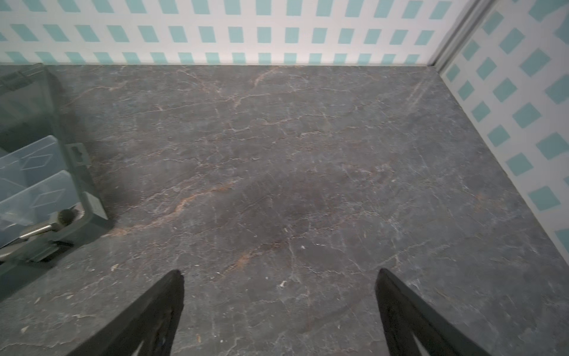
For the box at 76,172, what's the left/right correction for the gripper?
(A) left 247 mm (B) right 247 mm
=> (A)
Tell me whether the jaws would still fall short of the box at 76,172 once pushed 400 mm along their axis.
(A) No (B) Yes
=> (A)
